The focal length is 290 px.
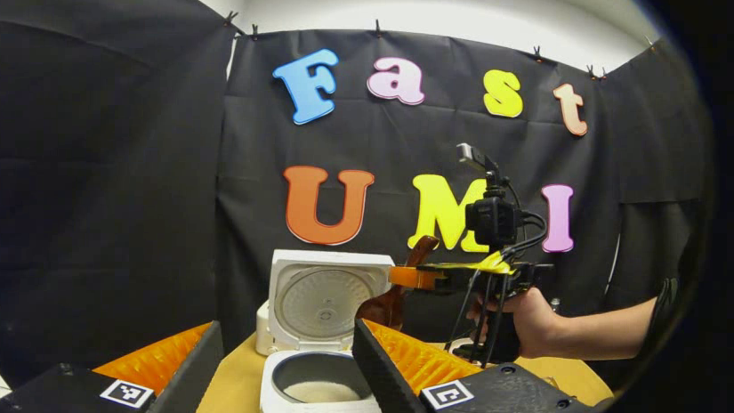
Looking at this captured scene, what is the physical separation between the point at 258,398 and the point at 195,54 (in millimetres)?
1225

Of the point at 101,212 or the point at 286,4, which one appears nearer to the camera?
the point at 101,212

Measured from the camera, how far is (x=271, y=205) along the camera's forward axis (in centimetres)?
99.7

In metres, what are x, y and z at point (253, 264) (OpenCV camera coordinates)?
(-0.415, 0.252, 0.975)

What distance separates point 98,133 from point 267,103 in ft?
2.227

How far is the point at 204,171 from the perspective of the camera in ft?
2.896

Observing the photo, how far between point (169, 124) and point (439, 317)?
3.914 feet

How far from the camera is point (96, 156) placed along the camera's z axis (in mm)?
466

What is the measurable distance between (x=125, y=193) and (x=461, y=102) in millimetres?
1221

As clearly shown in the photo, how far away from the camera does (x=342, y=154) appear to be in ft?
3.366

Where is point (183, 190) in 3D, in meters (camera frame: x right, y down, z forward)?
(-0.597, -0.061, 0.791)

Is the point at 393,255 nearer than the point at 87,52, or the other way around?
the point at 87,52

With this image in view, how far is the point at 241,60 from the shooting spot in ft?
3.275

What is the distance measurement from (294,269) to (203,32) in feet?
3.414

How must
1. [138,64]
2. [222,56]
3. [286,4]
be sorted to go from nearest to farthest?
[138,64] < [222,56] < [286,4]

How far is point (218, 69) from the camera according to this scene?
2.913 feet

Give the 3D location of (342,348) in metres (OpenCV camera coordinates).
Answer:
(-0.035, 0.355, 0.557)

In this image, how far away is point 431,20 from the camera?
1.101 meters

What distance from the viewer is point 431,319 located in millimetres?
944

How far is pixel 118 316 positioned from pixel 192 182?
57.1 centimetres

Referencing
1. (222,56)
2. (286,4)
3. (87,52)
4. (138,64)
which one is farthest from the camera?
(286,4)

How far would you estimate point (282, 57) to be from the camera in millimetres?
1025

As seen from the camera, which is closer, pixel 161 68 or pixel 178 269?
pixel 161 68
